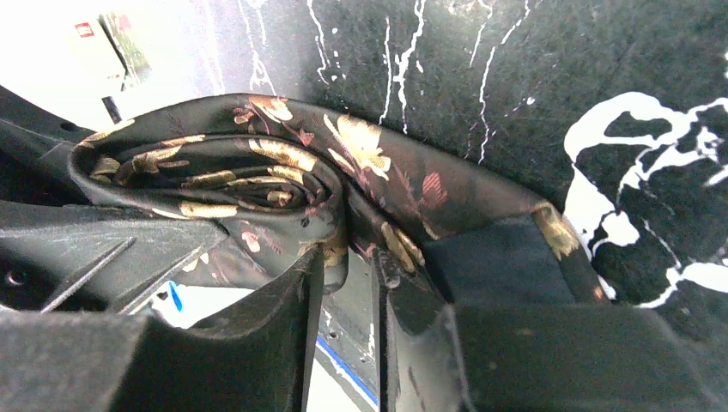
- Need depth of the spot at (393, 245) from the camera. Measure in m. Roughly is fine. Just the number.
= 0.14
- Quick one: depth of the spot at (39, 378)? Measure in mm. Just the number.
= 30
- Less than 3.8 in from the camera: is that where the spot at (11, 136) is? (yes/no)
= no
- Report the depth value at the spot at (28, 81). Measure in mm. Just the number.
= 480
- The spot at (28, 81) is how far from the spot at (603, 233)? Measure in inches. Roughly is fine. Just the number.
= 26
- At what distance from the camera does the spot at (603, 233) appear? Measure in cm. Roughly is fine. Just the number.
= 9
